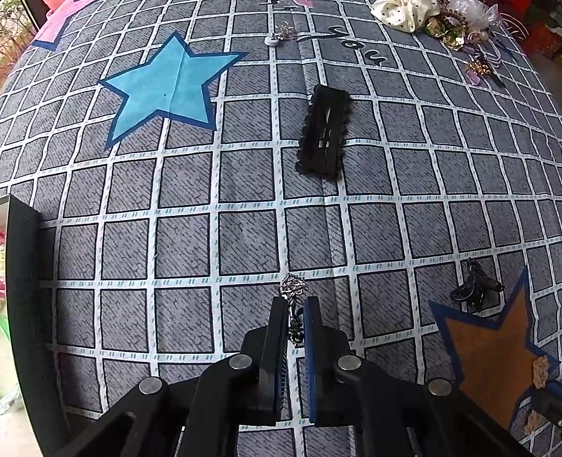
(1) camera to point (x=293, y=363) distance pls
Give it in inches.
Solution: approx. 5.8 in
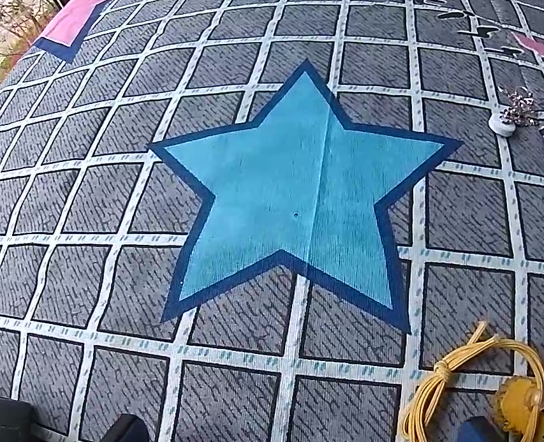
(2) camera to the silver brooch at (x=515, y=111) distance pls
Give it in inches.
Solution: approx. 6.3 in
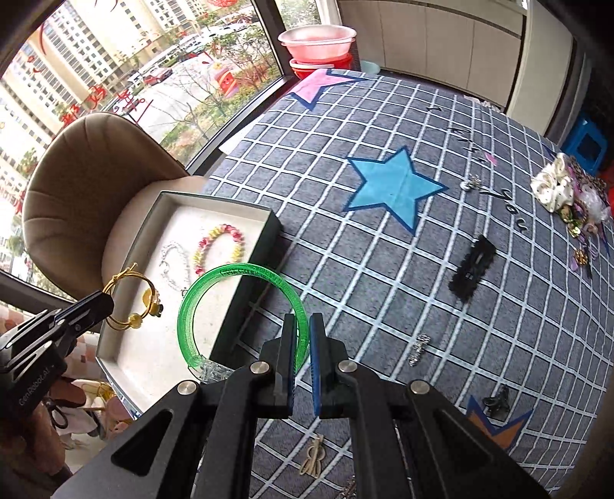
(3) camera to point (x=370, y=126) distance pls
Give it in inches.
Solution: approx. 12.0 in
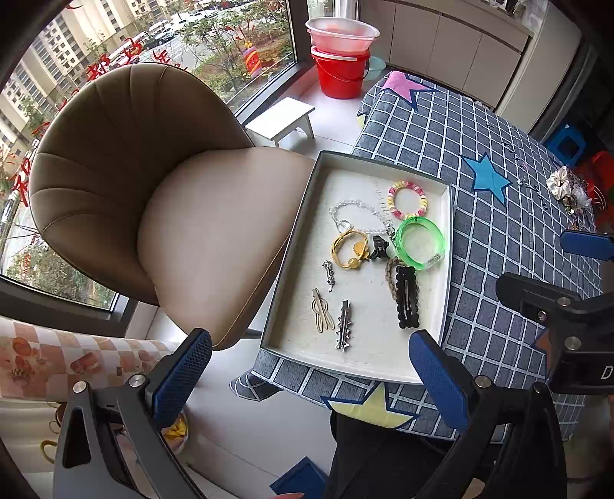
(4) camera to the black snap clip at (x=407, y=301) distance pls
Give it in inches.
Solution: approx. 11.0 in
